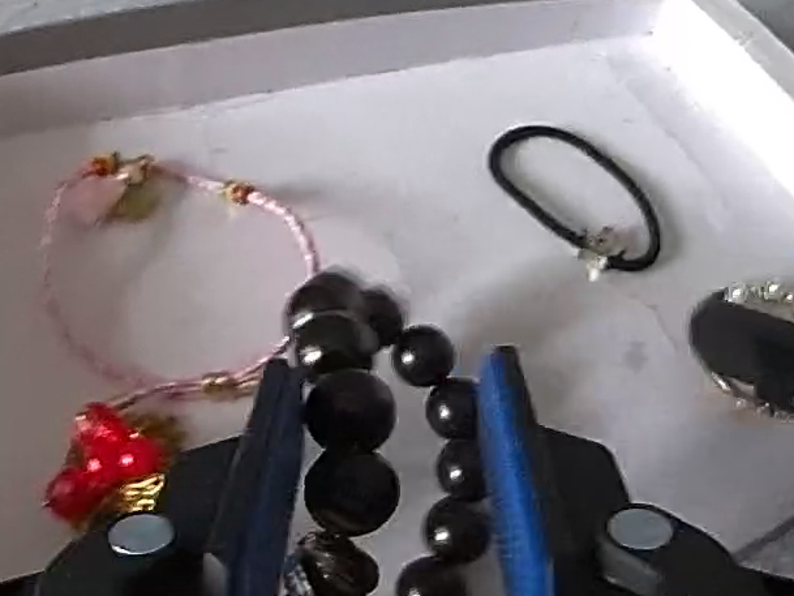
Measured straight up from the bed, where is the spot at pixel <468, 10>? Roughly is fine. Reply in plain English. Its height is 2 cm.
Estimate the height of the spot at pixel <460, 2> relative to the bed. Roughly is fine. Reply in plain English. It's 3 cm up.
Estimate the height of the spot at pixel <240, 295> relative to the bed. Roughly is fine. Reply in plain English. Its height is 0 cm.
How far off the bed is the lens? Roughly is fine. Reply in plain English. The camera is at 16 cm.
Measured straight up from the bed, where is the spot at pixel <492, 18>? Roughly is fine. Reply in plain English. It's 2 cm up.
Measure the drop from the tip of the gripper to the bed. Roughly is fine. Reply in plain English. The drop is 5 cm.
